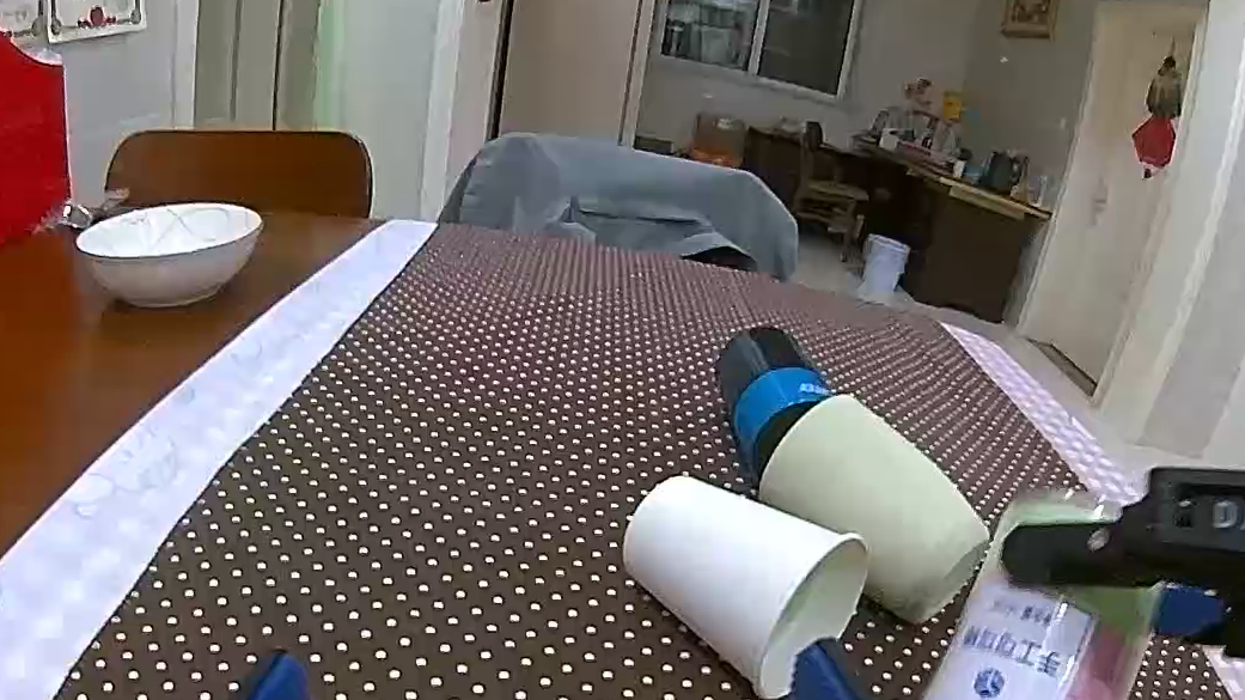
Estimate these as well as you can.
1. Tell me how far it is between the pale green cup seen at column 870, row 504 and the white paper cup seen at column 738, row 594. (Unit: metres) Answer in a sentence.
Going straight from the pale green cup seen at column 870, row 504 to the white paper cup seen at column 738, row 594 covers 0.098 metres.
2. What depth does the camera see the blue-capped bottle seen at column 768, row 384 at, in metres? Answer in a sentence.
The camera sees the blue-capped bottle seen at column 768, row 384 at a depth of 0.413 metres.
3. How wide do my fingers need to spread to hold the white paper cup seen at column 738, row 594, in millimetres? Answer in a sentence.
The real width of the white paper cup seen at column 738, row 594 is roughly 60 millimetres.
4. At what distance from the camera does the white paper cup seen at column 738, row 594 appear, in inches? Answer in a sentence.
In camera coordinates, the white paper cup seen at column 738, row 594 has a depth of 10.5 inches.
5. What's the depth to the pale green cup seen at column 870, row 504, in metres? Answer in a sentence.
Relative to the camera, the pale green cup seen at column 870, row 504 sits at a depth of 0.317 metres.
